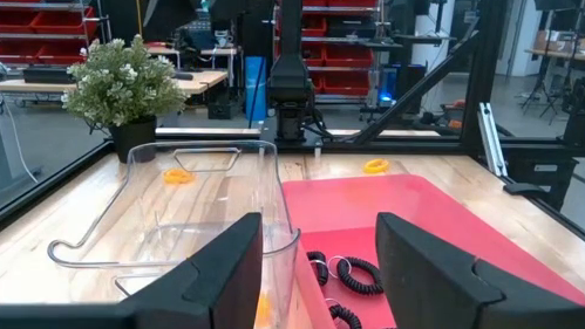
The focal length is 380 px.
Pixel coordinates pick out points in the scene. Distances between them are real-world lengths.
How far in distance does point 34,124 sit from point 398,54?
11.784 feet

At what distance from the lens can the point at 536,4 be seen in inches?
144.85

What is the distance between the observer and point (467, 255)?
0.08 m

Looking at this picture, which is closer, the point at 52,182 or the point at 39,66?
the point at 52,182

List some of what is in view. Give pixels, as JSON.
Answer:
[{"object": "clear bin", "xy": [203, 227]}]

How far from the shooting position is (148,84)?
643 mm

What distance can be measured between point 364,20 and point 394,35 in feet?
1.06

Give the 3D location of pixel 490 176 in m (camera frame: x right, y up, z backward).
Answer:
(0.350, -0.021, -0.673)

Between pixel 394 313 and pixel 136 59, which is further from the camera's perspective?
pixel 136 59

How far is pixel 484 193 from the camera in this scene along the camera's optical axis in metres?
0.60

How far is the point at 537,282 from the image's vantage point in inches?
11.94

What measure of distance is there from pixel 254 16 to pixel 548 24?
2838 mm

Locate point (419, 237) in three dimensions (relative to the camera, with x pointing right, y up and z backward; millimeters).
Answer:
(29, -17, -88)

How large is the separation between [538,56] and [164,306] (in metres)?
4.58

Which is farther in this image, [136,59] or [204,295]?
[136,59]

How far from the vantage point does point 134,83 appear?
24.58 inches

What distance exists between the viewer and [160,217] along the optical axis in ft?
1.68

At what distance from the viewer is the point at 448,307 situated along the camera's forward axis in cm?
6.9
